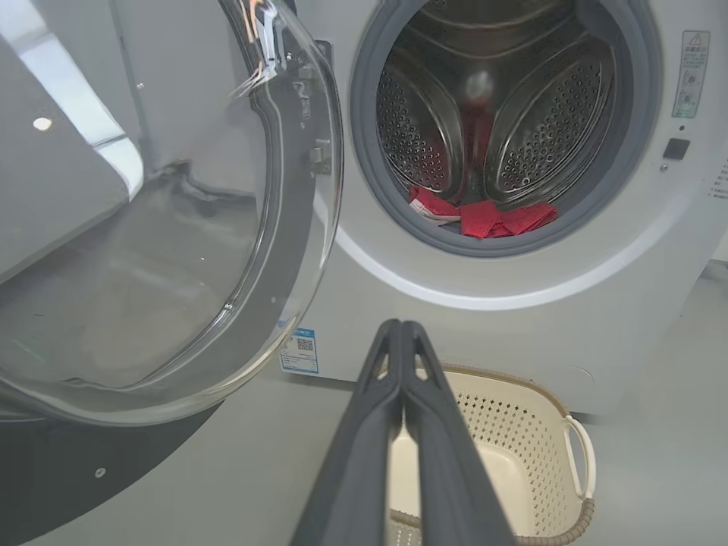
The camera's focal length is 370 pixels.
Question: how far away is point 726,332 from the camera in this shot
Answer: 80cm

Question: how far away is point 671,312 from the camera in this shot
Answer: 44cm

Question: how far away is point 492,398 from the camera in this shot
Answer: 50cm

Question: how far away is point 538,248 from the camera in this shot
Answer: 45cm

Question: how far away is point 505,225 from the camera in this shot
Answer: 47cm

